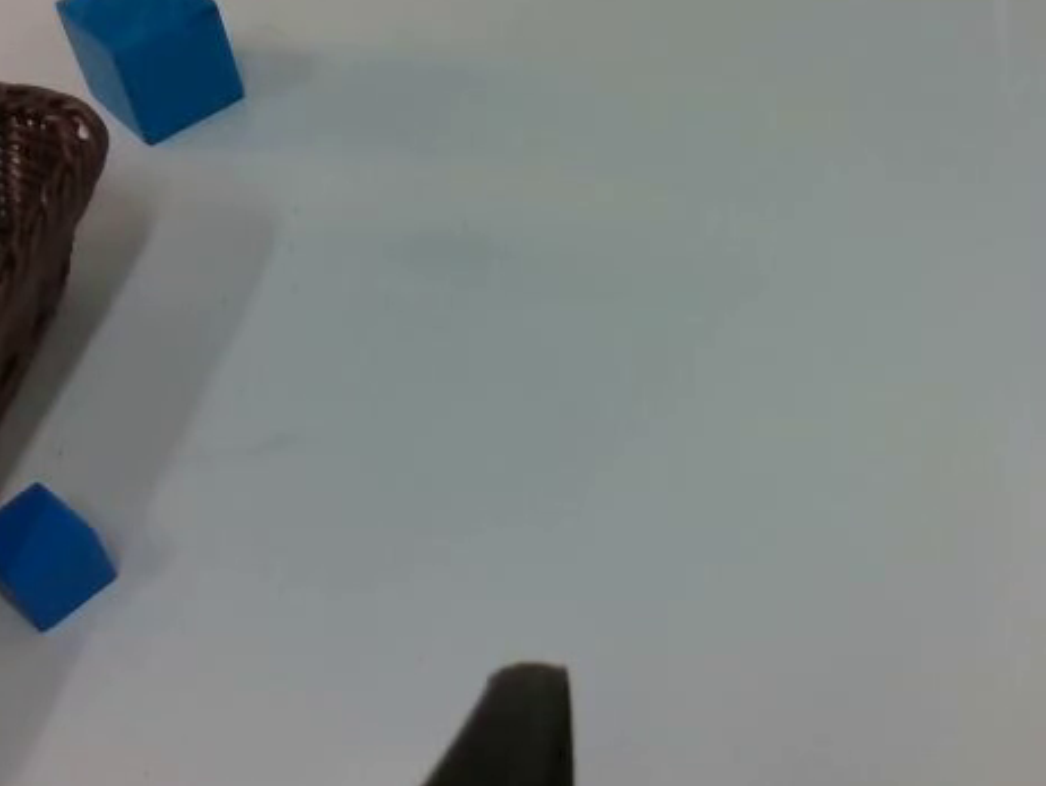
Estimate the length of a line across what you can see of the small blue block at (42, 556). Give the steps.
Actual size ≈ 3.9 cm
Edge pixels: (3, 506), (80, 604)
Apparent size = √((80 - 3)² + (604 - 506)²) = 125 px
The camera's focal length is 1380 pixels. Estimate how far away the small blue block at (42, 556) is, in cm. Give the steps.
Distance from the camera = focal length · actual size / apparent size = 1380 · 3.9 / 125 = 43.1 cm
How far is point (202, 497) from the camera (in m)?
0.477
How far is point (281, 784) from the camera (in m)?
0.409
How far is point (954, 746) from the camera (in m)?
0.415
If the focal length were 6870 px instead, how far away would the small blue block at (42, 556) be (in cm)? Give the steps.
Distance from the camera = focal length · actual size / apparent size = 6870 · 3.9 / 125 = 214.3 cm
